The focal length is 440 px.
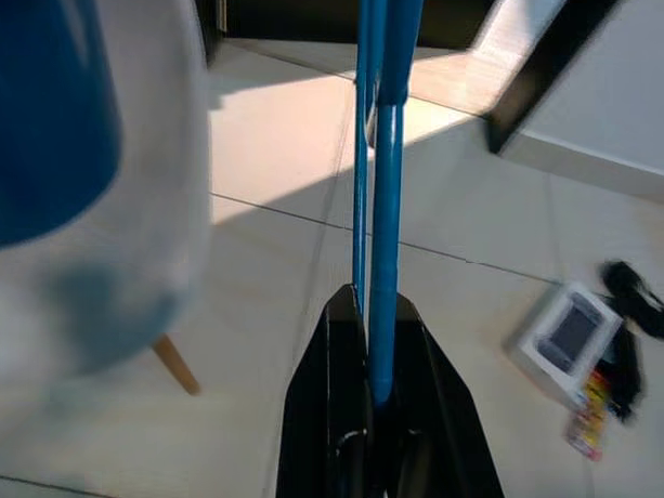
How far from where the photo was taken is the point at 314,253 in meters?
0.959

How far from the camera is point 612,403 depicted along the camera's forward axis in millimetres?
899

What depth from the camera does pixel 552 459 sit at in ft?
2.802

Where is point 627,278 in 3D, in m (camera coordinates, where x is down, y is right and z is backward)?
(0.071, 0.704, -1.039)

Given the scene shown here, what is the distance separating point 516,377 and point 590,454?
0.192 metres

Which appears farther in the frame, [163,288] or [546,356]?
[546,356]

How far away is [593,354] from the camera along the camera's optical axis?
0.921 meters

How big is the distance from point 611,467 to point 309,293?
686 mm

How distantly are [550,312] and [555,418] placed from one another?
0.217 meters

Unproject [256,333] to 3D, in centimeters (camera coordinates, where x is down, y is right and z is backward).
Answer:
(16.6, -14.8, -85.8)

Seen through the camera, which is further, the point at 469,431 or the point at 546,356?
the point at 546,356

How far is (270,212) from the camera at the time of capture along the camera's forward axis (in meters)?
0.982

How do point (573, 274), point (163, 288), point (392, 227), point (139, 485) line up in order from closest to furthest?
point (392, 227) < point (163, 288) < point (139, 485) < point (573, 274)

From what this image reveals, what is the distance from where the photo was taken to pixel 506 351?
940mm

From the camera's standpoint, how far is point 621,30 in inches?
34.50

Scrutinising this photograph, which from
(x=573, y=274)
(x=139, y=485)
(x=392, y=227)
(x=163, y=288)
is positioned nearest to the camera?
(x=392, y=227)

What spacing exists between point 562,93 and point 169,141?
0.911 m

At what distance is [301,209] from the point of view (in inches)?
39.59

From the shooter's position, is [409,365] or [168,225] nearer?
[409,365]

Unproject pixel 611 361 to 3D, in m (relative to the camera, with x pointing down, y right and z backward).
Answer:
(0.241, 0.601, -0.943)

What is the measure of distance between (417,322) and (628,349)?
3.515 ft

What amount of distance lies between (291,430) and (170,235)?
0.464 metres

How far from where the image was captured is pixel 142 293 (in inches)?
18.37
